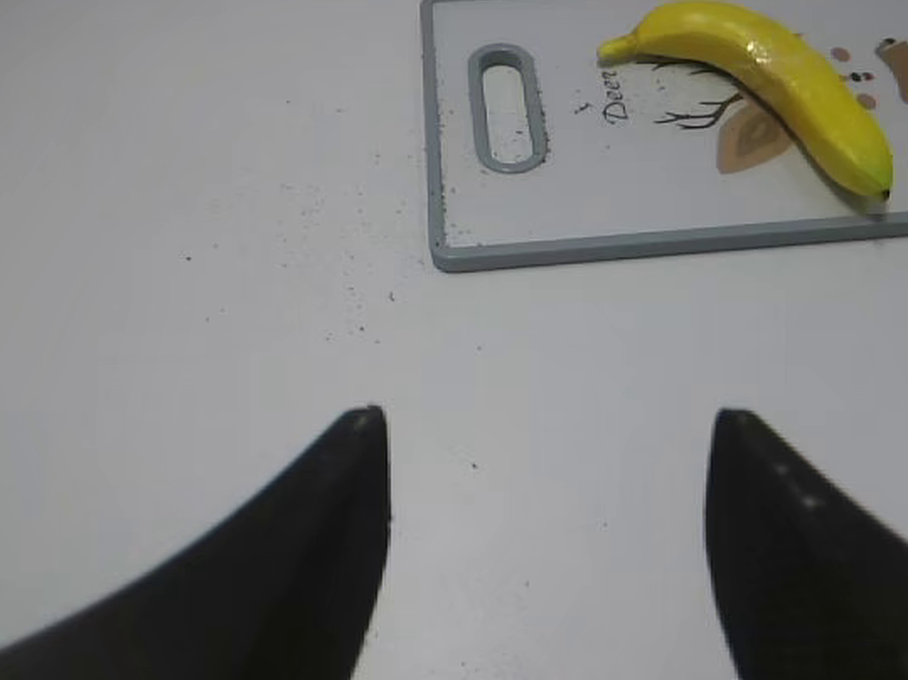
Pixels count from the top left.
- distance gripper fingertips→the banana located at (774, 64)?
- 392 millimeters, roughly.
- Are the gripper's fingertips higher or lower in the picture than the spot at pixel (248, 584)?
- The gripper's fingertips are higher in the picture.
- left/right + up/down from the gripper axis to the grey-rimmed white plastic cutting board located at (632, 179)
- You'd move 50 millimeters to the right and 49 millimeters down.
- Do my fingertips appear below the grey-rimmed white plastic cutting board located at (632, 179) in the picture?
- Yes.
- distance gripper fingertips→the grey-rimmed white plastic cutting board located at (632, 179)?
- 347 millimeters, roughly.
